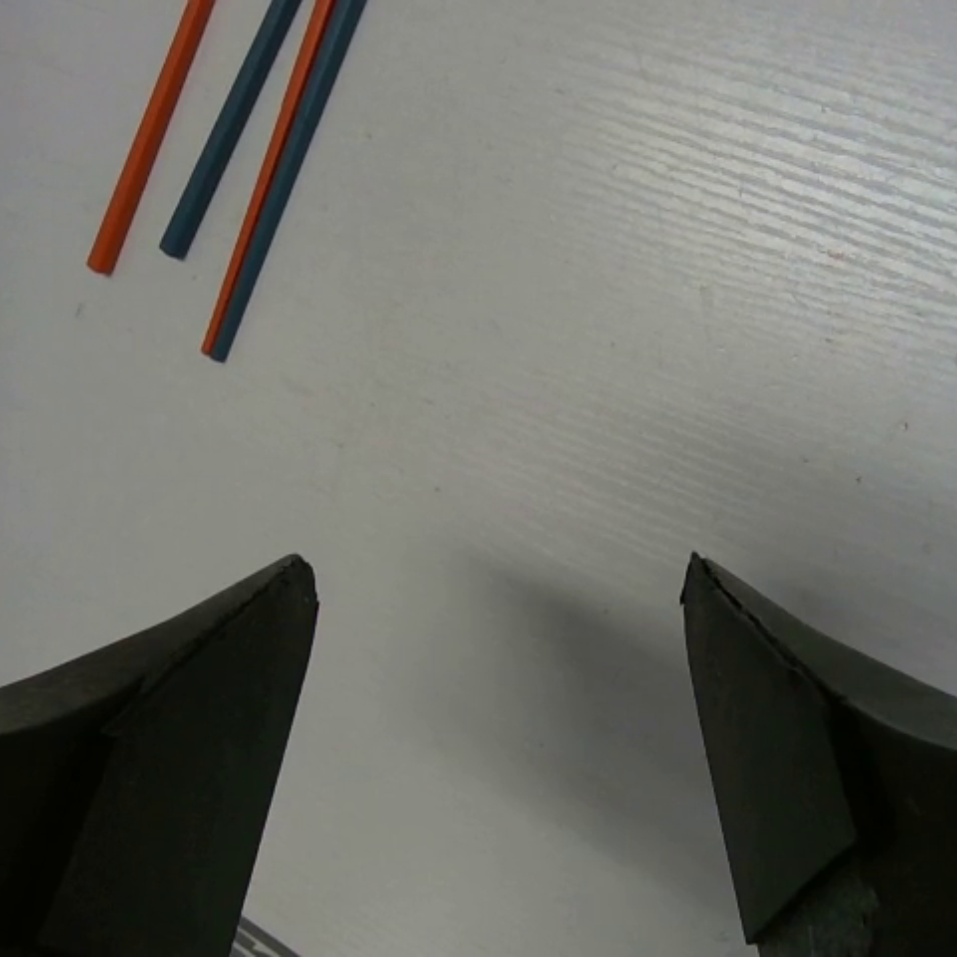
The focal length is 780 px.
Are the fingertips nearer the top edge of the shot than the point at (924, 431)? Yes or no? No.
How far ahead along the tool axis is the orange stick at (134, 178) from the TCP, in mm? I'd say 173 millimetres.
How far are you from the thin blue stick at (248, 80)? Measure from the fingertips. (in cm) Roughly 19.5 centimetres.
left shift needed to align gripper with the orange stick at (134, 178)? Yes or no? Yes.
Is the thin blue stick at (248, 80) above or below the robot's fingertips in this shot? In the shot, the thin blue stick at (248, 80) is above the robot's fingertips.
